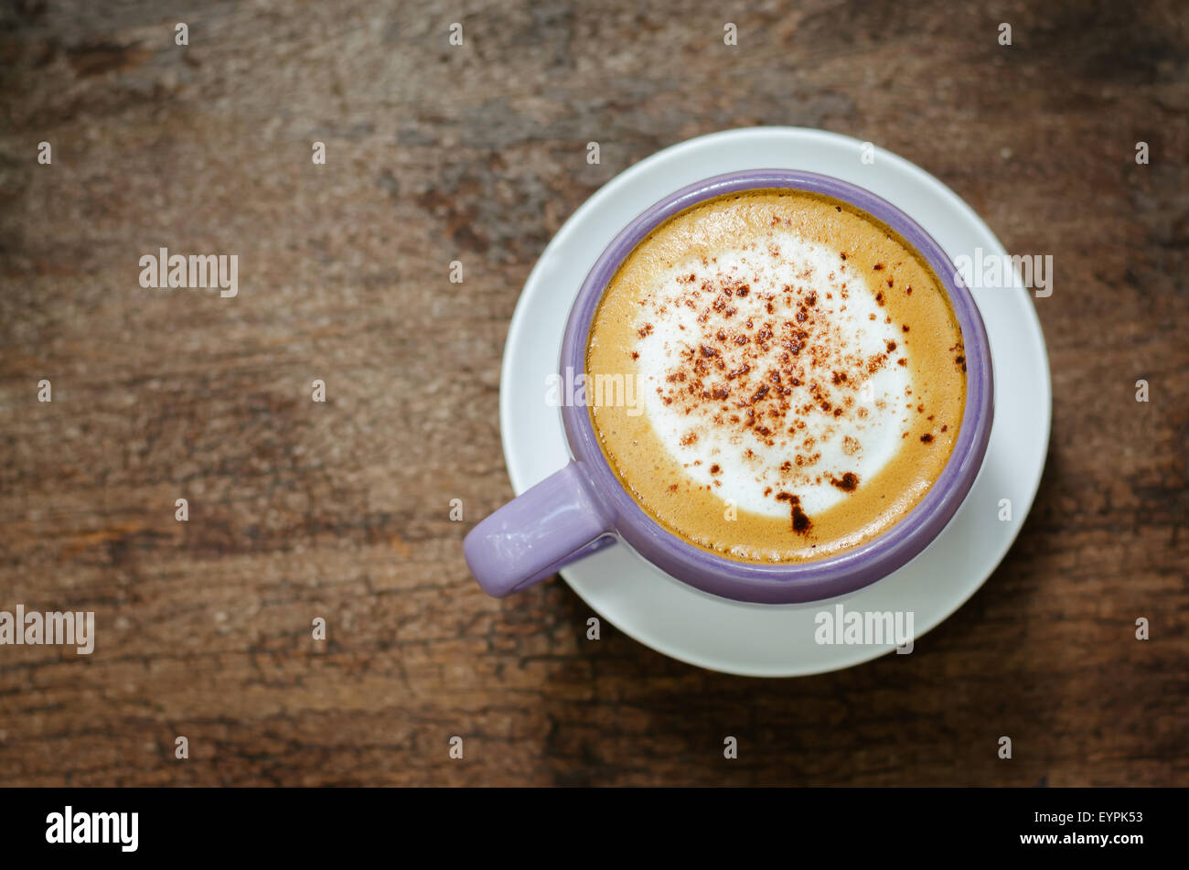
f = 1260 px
[request] will need to grip the cup handle seen at x=538, y=533, how wide is it
[reply] 20 mm
[request] I'm curious how wide the white saucer seen at x=723, y=617 is.
[reply] 155 mm
[request] I'm curious how wide the purple coffee cup seen at x=619, y=519 is.
[reply] 99 mm
[request] Which is the far one, the white saucer seen at x=723, y=617 or the cup handle seen at x=538, y=533?
[reply] the white saucer
[request] camera to the purple coffee cup seen at x=619, y=519 distance pls
[reply] 309 mm
